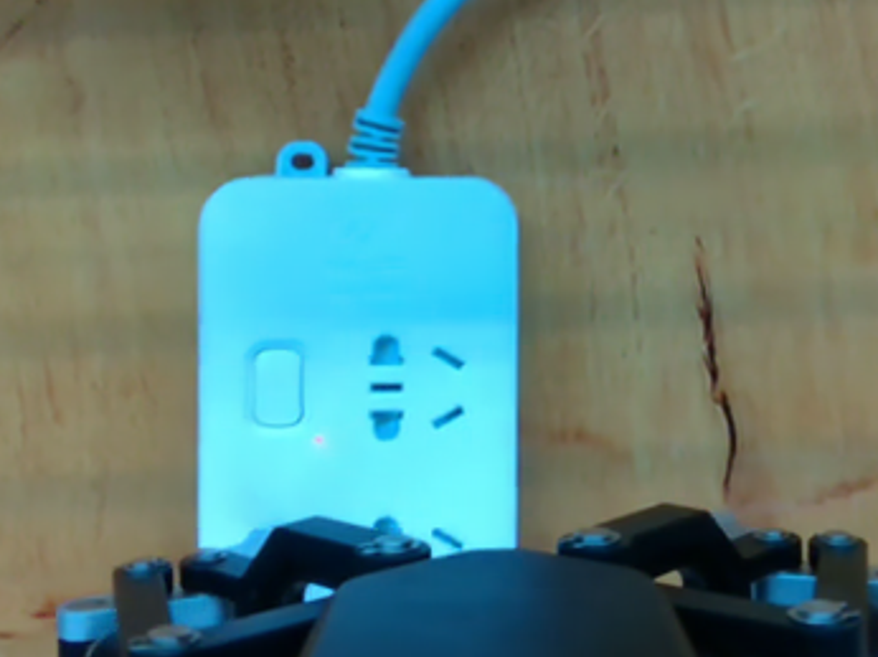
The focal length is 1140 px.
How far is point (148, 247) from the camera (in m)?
0.29
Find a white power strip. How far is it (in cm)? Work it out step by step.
Location: (359, 260)
Edges: (201, 348), (516, 348)
Span in pixels = 516 - 201 = 315 px
True span ~ 7.3 cm
Distance from the camera = focal length * true span / span in pixels = 1140 * 7.3 / 315 = 26.4 cm
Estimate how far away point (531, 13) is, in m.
0.29
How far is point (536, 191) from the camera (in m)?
0.29
